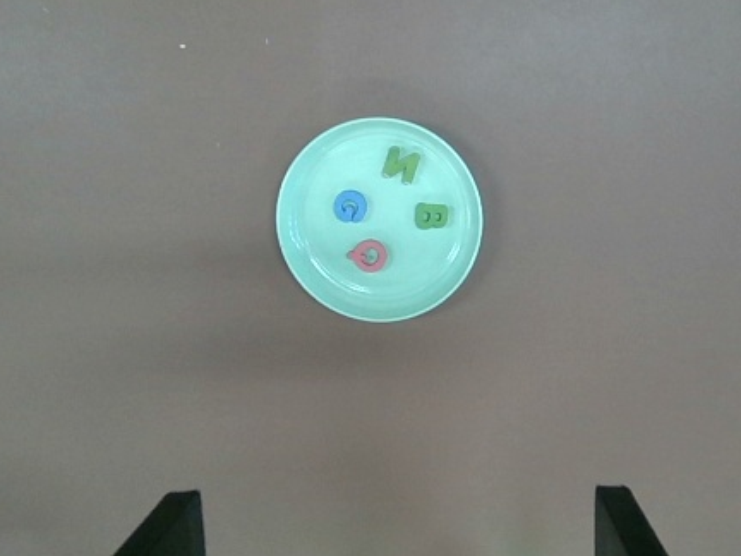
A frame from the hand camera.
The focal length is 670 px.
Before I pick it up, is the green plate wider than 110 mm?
yes
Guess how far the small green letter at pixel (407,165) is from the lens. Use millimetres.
Around 649 mm.
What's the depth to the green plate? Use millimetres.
660 mm, roughly.
